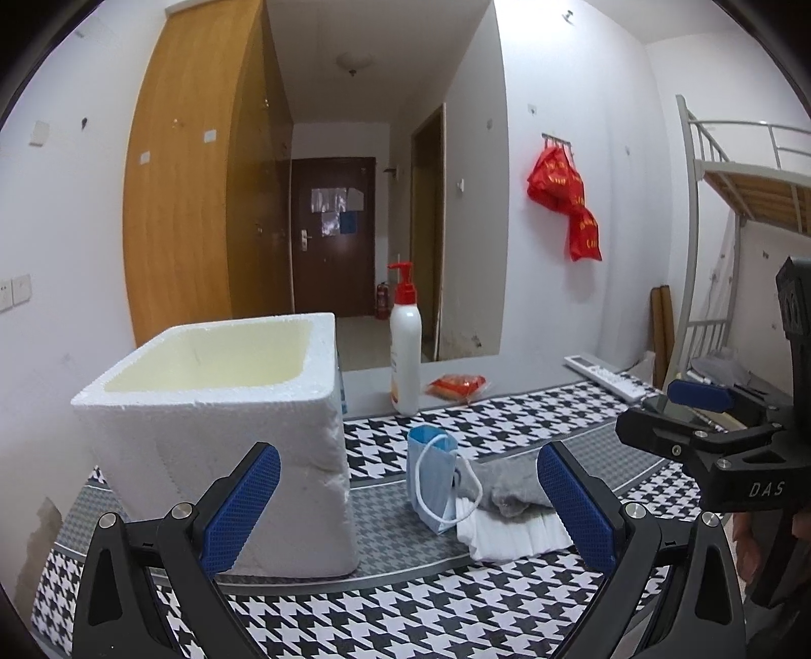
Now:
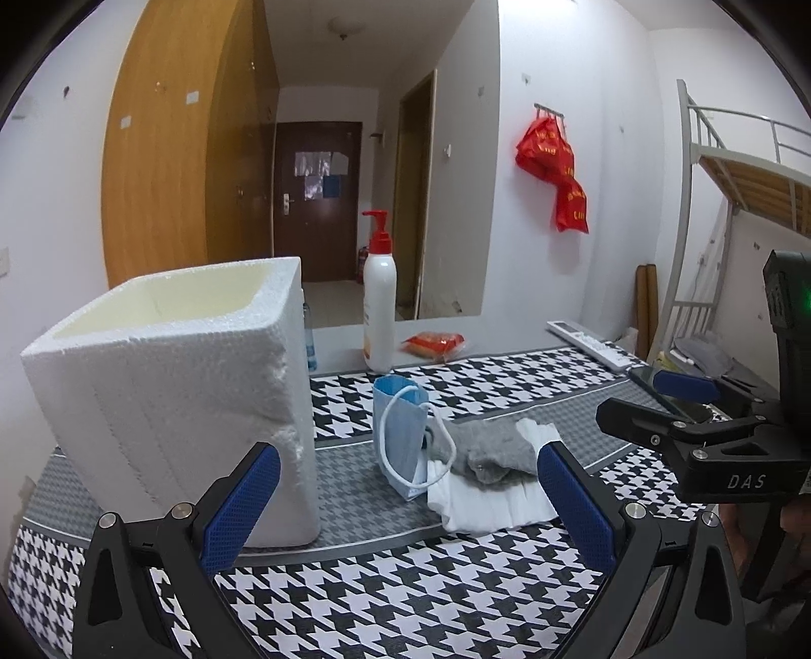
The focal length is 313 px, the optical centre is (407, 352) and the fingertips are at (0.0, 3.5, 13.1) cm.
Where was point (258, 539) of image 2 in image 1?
[301, 571]
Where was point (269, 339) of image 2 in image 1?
[327, 407]
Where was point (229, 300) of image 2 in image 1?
[280, 365]
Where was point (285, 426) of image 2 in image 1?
[336, 475]
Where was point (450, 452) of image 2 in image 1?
[476, 491]
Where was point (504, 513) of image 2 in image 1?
[525, 543]
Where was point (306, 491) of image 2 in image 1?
[350, 529]
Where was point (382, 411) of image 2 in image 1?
[416, 458]
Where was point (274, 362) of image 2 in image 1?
[330, 424]
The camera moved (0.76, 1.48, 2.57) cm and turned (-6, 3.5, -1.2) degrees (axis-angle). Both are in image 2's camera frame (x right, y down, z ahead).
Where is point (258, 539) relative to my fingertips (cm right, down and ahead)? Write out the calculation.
In image 1: (301, 571)
Lens distortion: too large to triangulate
Depth by eye ~ 16.2 cm
Right of the camera ~ -9.9 cm
Down from the camera ~ 12.4 cm
Offset = (right, down, depth) - fingertips = (-9.9, 12.4, 16.2) - (0.0, 3.5, 13.1) = (-9.9, 8.9, 3.1) cm
If I closed now, would that point be between the fingertips? no
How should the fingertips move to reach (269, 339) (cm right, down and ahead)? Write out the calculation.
In image 1: (327, 407)
Lens distortion: too large to triangulate
Depth by eye ~ 11.3 cm
Right of the camera ~ -5.4 cm
Down from the camera ~ -0.5 cm
Offset = (right, down, depth) - fingertips = (-5.4, -0.5, 11.3) - (0.0, 3.5, 13.1) = (-5.4, -4.0, -1.8) cm
If I closed now, would that point be between the fingertips? no
